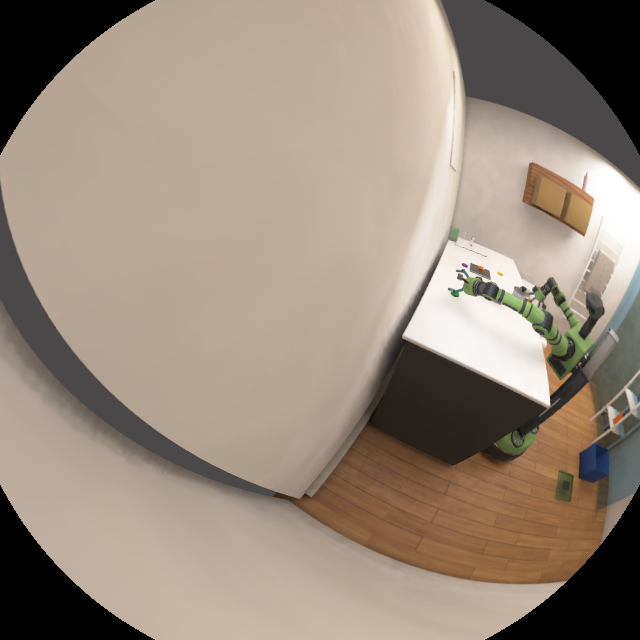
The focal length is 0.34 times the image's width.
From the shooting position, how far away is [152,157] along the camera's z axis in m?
0.062

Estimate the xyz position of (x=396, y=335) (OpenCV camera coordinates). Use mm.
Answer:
(372, 75, 1008)

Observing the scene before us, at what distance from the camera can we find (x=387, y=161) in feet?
0.837

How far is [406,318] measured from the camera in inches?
43.55

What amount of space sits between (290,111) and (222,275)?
0.440 feet

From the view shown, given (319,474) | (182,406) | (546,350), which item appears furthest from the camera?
(546,350)

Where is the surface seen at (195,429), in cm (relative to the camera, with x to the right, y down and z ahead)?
(-11.4, 10.0, 15.8)

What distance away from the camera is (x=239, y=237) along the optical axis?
0.433 feet

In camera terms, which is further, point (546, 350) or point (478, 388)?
point (546, 350)

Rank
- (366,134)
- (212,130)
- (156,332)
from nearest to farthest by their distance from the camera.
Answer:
1. (212,130)
2. (156,332)
3. (366,134)

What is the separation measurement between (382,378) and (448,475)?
0.833 meters

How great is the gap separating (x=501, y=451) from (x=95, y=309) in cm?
177.8

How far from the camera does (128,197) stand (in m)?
0.063

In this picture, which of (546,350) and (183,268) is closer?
(183,268)

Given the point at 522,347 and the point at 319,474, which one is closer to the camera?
the point at 522,347

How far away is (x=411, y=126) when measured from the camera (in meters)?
0.274

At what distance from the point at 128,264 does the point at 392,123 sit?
368mm

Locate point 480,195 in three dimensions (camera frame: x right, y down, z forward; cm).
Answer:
(192.6, -149.4, 179.3)

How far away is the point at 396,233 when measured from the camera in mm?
409

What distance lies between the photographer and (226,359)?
166 millimetres

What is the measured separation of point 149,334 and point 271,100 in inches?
6.79

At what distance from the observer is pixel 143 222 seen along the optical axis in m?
0.076

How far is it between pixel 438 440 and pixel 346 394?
81.3 centimetres
